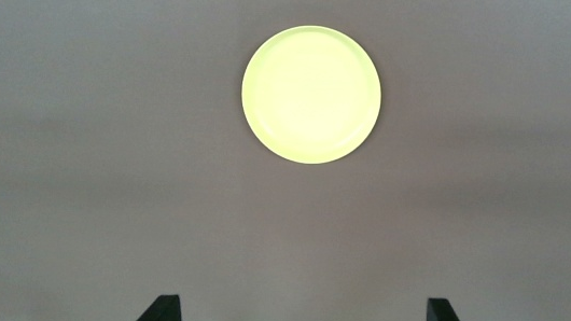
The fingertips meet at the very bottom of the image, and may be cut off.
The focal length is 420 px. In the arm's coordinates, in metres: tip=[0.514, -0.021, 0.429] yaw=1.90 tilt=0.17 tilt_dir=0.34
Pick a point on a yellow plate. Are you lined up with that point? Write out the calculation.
Yellow plate: at (310, 94)
Spot straight below the gripper: (323, 112)
Gap right in the image ≈ -0.017 m
Gap up in the image ≈ 0.025 m
Image right, in the arm's axes = (cos(yaw), sin(yaw)) = (cos(1.90), sin(1.90)) = (-0.323, 0.946)
Image up, in the arm's axes = (-sin(yaw), cos(yaw)) = (-0.946, -0.323)
Move = gap right × image right + gap up × image up = -0.017 × (-0.323, 0.946) + 0.025 × (-0.946, -0.323) = (-0.018, -0.024) m
New position = tip + move = (0.514, -0.021) + (-0.018, -0.024) = (0.496, -0.045) m
Length of the move = √((-0.018)² + (-0.024)²) = 0.030 m
Lined up (within 0.02 m)? 0.030 ≥ 0.02, so no
